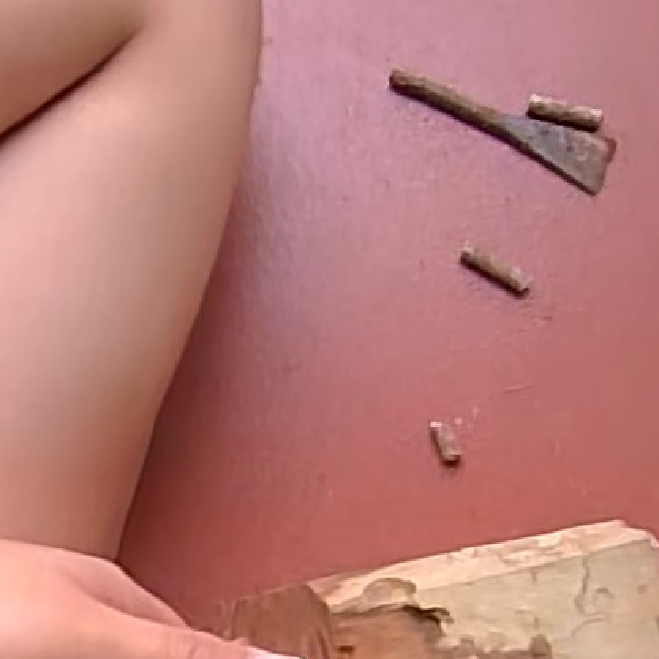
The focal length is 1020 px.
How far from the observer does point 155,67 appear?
0.308 metres

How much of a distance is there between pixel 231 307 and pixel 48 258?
0.128 m

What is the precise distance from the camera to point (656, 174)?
0.446m

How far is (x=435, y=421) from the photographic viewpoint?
40.2cm

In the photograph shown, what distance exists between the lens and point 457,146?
0.441m

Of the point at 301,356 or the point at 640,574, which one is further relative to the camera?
the point at 301,356

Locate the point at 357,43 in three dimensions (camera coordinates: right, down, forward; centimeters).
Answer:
(1.2, -12.6, 44.7)

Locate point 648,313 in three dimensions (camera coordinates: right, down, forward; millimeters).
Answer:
(131, -7, 423)

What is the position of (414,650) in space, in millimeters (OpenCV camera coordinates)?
(22, 84, 271)

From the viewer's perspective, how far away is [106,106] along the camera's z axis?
11.82 inches

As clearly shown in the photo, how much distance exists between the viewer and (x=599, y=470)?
1.310 ft

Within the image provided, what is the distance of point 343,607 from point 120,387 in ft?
0.302

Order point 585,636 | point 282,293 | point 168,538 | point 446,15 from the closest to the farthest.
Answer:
point 585,636, point 168,538, point 282,293, point 446,15

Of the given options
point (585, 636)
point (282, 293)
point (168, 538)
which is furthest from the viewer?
point (282, 293)

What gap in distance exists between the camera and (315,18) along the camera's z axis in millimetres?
450

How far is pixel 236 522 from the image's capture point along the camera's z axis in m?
0.384

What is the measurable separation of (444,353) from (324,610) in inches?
6.45

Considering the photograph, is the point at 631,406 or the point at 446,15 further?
the point at 446,15

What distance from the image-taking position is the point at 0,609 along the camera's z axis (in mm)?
233

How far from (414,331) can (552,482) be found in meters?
0.079

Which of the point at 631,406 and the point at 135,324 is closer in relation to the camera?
the point at 135,324

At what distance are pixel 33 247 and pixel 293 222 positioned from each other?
15.2 cm

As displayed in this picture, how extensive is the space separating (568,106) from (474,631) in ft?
0.823
